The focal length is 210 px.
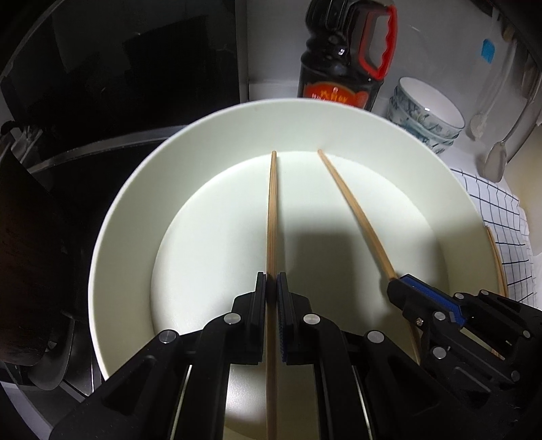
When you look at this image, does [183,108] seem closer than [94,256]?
No

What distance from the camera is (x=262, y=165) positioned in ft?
0.618

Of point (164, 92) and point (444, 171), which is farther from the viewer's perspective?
point (164, 92)

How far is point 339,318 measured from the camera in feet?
0.427

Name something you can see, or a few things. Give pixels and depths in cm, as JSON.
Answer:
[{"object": "white plate", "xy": [129, 237], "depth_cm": 11.4}]

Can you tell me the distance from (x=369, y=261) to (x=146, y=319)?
0.569 ft

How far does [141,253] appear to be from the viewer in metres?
0.128

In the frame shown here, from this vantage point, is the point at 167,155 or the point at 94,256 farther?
the point at 167,155

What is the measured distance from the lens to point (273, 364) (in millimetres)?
106

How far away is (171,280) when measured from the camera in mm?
138

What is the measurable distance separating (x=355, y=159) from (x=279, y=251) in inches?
4.98

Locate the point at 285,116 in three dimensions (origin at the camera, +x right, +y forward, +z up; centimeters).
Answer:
(1.2, 16.4, 9.6)

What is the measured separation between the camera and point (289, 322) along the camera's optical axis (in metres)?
0.078

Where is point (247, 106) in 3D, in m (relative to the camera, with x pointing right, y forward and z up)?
(-0.019, 0.148, 0.097)

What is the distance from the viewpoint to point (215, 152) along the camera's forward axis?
0.537 ft

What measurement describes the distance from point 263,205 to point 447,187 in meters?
0.171

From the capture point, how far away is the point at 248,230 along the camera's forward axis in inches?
6.27

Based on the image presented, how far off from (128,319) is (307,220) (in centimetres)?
15.0
